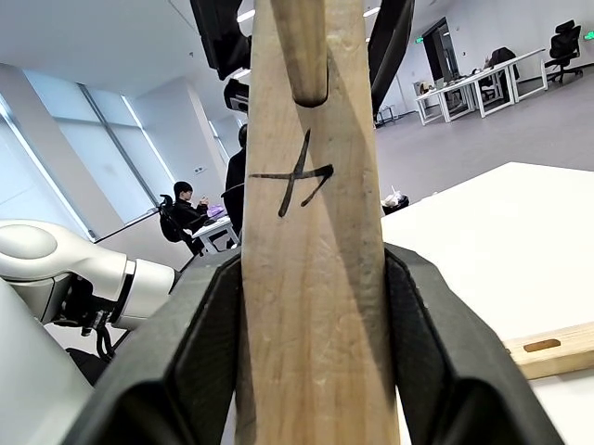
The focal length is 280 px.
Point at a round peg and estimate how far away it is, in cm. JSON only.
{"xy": [302, 47], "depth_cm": 7.8}
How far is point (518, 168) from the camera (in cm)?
69.8
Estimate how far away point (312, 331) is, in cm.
7.9
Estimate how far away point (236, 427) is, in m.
0.074
